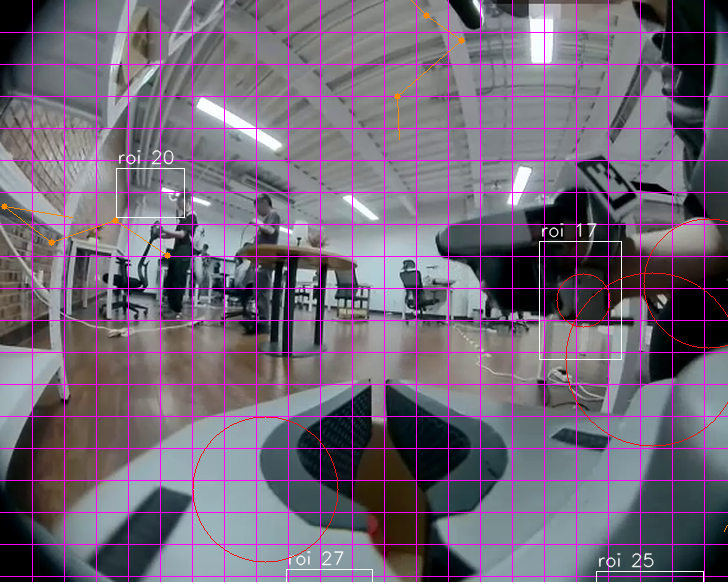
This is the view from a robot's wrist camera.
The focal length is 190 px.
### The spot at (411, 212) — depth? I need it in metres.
4.67 m

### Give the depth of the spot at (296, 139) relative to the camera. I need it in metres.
2.72 m

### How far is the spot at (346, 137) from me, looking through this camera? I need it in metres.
2.35 m

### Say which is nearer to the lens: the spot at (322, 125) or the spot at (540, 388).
the spot at (540, 388)

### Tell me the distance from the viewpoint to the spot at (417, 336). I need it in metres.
2.46 m

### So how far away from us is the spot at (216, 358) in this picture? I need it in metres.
1.10 m

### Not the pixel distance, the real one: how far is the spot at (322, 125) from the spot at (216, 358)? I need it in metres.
3.27 m

